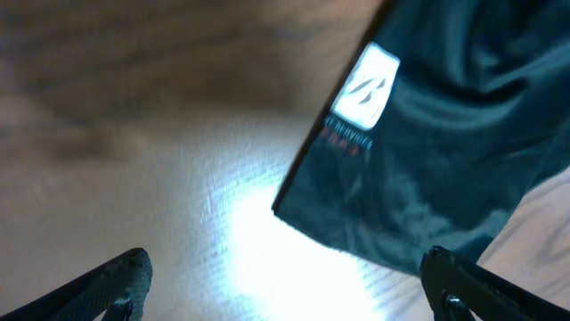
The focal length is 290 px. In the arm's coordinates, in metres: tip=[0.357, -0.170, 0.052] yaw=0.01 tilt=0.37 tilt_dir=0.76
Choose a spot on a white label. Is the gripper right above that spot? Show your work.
White label: at (359, 103)
Going straight down, the gripper lands at: (254, 201)
Gap right in the image ≈ 0.057 m
Gap up in the image ≈ 0.051 m
Image right, in the arm's axes = (cos(yaw), sin(yaw)) = (cos(0.01), sin(0.01)) = (1.000, 0.010)
Image up, in the arm's axes = (-sin(yaw), cos(yaw)) = (-0.010, 1.000)
Move = gap right × image right + gap up × image up = 0.057 × (1.000, 0.010) + 0.051 × (-0.010, 1.000) = (0.056, 0.052) m
Target = tip + move = (0.357, -0.170) + (0.056, 0.052) = (0.413, -0.118) m
Distance to move = √(0.056² + 0.052²) = 0.076 m
Lined up (within 0.02 m)? 0.076 ≥ 0.02, so no
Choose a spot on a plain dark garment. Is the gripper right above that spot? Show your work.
Plain dark garment: at (469, 134)
Going straight down, the gripper lands at: (254, 201)
Gap right in the image ≈ 0.135 m
Gap up in the image ≈ 0.035 m
Image right, in the arm's axes = (cos(yaw), sin(yaw)) = (cos(0.01), sin(0.01)) = (1.000, 0.010)
Image up, in the arm's axes = (-sin(yaw), cos(yaw)) = (-0.010, 1.000)
Move = gap right × image right + gap up × image up = 0.135 × (1.000, 0.010) + 0.035 × (-0.010, 1.000) = (0.135, 0.036) m
Target = tip + move = (0.357, -0.170) + (0.135, 0.036) = (0.492, -0.134) m
Distance to move = √(0.135² + 0.036²) = 0.140 m
Lined up (within 0.02 m)? 0.140 ≥ 0.02, so no
